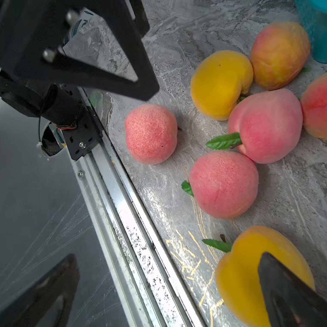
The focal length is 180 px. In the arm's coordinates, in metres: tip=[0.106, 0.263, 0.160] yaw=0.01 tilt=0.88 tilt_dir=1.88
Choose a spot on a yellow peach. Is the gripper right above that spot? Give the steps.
Yellow peach: pixel (240, 272)
Spot straight below the gripper: (209, 248)
Error right in the image: about 0.031 m
Error up in the image: about -0.014 m
Image right, in the arm's axes = (cos(yaw), sin(yaw)) = (cos(0.01), sin(0.01)) = (1.000, 0.010)
Image up, in the arm's axes = (-sin(yaw), cos(yaw)) = (-0.010, 1.000)
Move = error right * image right + error up * image up = 0.031 * (1.000, 0.010) + (-0.014) * (-0.010, 1.000) = (0.031, -0.014) m
New position = tip + move = (0.106, 0.263) + (0.031, -0.014) = (0.137, 0.249) m
Length of the move = sqrt(0.031^2 + (-0.014)^2) = 0.034 m
Lined up (within 0.02 m)? 0.034 >= 0.02, so no
